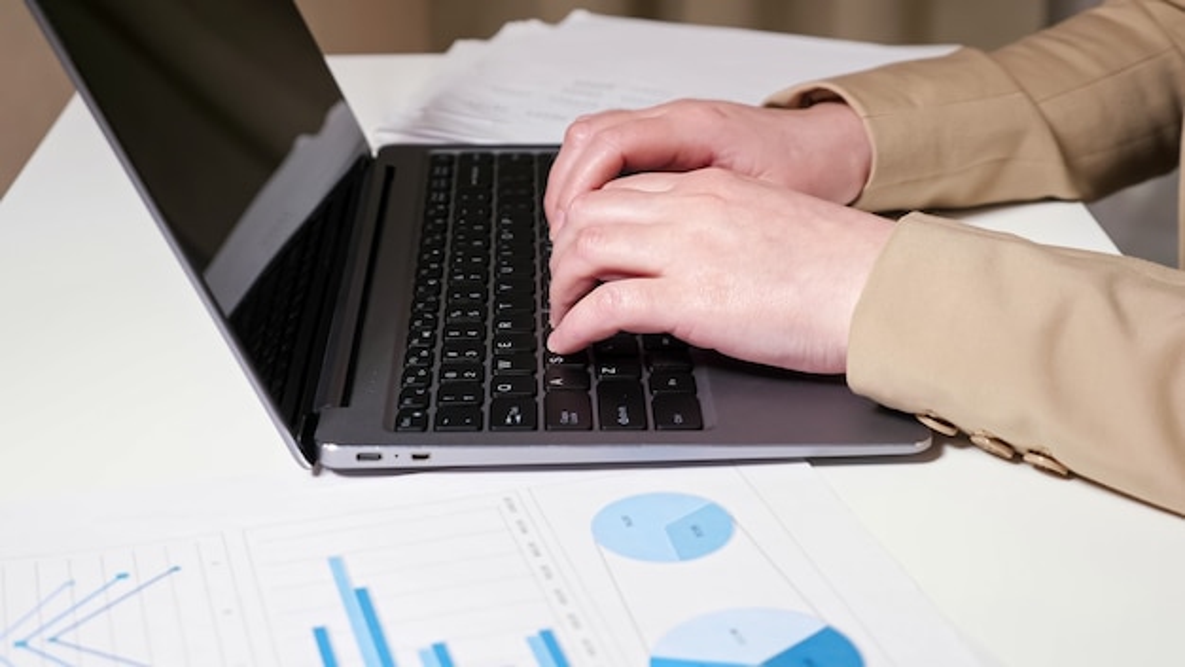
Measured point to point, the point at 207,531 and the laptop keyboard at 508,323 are 7 inches apart.
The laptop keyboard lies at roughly 34 inches from the camera.
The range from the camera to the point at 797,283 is 32 inches.
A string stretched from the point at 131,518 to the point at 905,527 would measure 11 inches.
